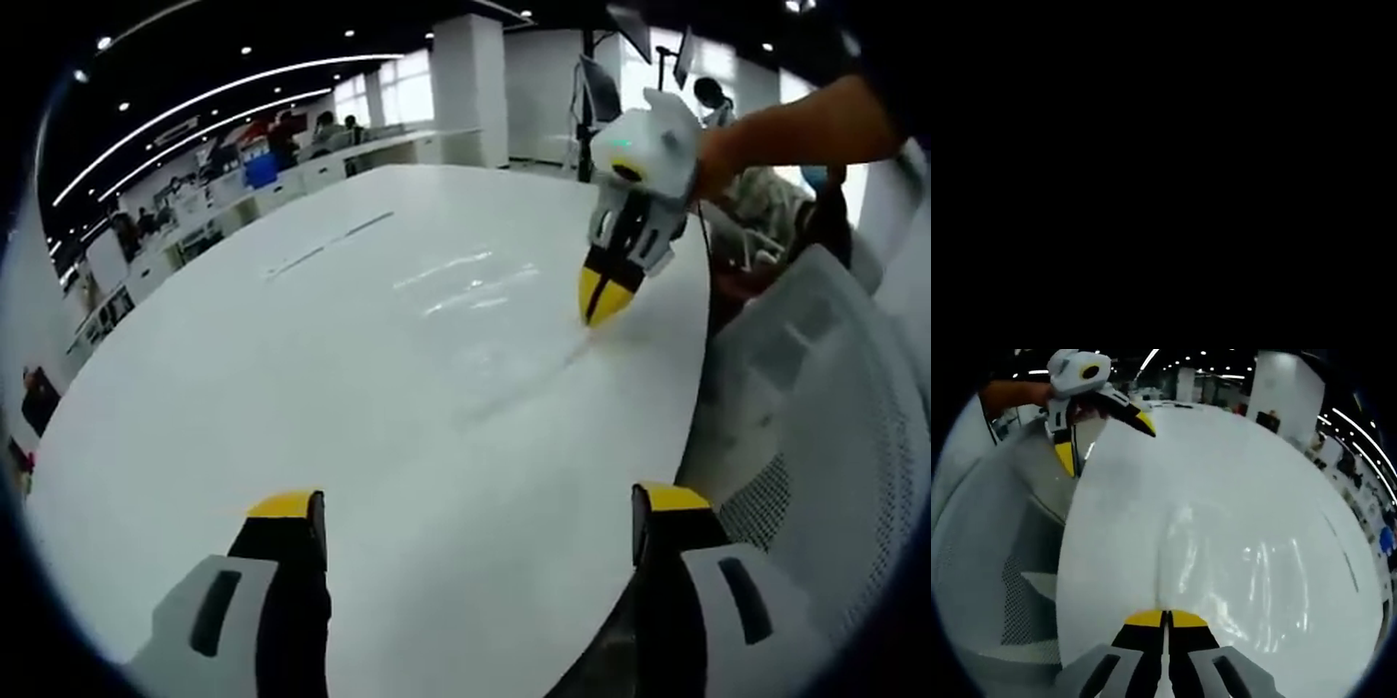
I'd like the distance from the camera to point 1209,593. Use centimetres. Leave out the unit.
Answer:
14.2
Give the 3D distance separating point 1062,602 and point 1209,593. Use centimetres. Leave out the unit.
Answer:
15.8
Is it point 1062,602 or point 1209,415 that's farther from the camera?
Answer:
point 1209,415
what depth is point 1064,593 at
Use centimetres. Leave out the unit.
Answer:
13.3
What's the spatial distance between point 1139,542 and point 1192,578 (centimetres)? Leave out the unit.
Answer:
7.1
What distance separates point 1139,542 from the camera (centimetres)? Leave out the unit.
Answer:
17.1
